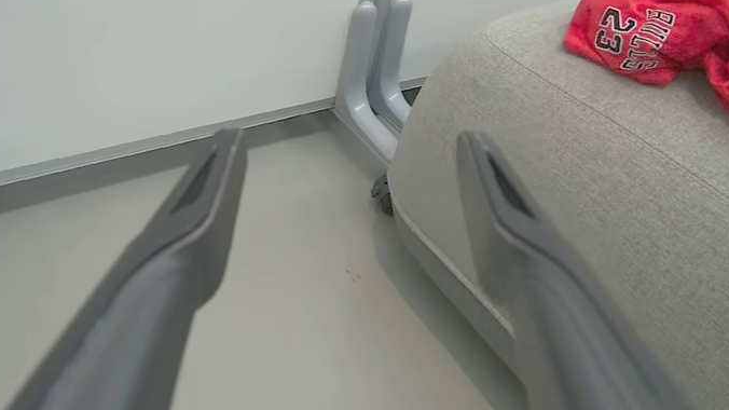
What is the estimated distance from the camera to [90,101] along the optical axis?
2.024 ft

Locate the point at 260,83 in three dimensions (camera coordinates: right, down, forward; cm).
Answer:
(-15.1, -17.9, 74.9)

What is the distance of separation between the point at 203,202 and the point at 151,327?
0.027 m

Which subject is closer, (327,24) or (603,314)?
(603,314)

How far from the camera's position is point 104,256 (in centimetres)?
64.1

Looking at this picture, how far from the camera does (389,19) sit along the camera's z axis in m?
0.794

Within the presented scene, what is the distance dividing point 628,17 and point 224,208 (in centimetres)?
44.9

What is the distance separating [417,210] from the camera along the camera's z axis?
0.596 meters

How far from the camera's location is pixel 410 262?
0.740 meters

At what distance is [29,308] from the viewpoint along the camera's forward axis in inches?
22.54

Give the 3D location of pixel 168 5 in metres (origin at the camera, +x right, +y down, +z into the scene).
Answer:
(-0.232, -0.237, 0.590)

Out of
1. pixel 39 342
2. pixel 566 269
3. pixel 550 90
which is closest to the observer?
pixel 566 269

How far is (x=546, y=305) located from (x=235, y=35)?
2.184ft

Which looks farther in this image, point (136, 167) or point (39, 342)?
point (136, 167)

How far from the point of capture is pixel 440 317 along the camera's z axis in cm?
68.3

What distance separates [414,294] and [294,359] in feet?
0.606

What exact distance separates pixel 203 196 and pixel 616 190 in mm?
395

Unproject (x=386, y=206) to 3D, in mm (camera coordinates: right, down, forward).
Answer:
(34, 1, 785)

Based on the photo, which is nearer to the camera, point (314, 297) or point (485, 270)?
point (485, 270)

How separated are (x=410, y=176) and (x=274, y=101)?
29.7 cm

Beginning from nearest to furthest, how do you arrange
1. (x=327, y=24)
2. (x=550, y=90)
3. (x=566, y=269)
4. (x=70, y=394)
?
(x=70, y=394) → (x=566, y=269) → (x=550, y=90) → (x=327, y=24)

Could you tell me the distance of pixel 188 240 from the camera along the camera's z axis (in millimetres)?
85

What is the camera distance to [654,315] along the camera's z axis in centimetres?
40.6
